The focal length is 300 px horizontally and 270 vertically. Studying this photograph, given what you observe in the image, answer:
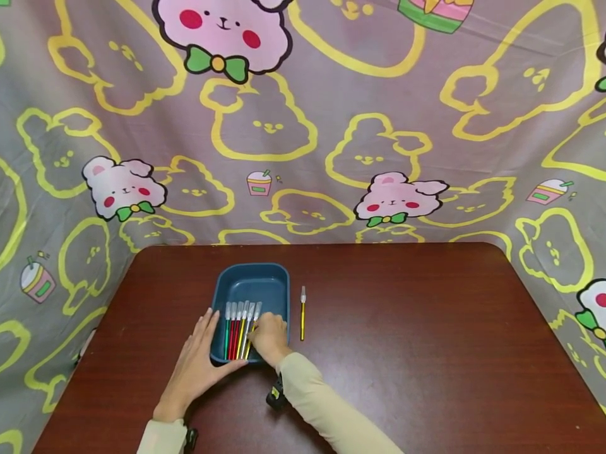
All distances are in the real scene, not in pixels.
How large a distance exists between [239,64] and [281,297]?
523mm

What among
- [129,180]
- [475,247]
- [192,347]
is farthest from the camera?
[475,247]

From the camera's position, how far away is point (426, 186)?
629 millimetres

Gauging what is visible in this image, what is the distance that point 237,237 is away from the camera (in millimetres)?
819

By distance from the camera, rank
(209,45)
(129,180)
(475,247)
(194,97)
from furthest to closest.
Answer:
(475,247), (129,180), (194,97), (209,45)

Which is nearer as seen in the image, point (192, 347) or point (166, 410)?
point (166, 410)

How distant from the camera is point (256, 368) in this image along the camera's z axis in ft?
1.994

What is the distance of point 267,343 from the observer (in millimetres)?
501

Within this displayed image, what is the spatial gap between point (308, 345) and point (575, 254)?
1.833 feet

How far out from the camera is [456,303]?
27.54 inches

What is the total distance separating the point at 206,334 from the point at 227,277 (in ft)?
0.506

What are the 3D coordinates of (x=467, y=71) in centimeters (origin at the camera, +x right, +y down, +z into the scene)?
(23.8, -24.9, 43.1)

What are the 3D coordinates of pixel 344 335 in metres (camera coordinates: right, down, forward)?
(0.089, 0.261, 0.643)

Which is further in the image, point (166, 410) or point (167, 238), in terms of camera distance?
point (167, 238)

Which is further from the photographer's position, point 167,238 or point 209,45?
point 167,238

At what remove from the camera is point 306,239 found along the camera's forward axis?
82.4 centimetres

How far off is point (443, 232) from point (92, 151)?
0.835 meters

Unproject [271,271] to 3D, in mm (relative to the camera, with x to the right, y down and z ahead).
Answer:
(-75, 117, 703)

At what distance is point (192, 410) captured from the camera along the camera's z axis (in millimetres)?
541

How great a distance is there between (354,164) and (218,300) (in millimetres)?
448

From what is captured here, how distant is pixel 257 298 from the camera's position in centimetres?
70.1

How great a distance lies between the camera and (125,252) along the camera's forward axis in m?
0.769

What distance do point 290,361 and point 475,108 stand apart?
53.0 cm
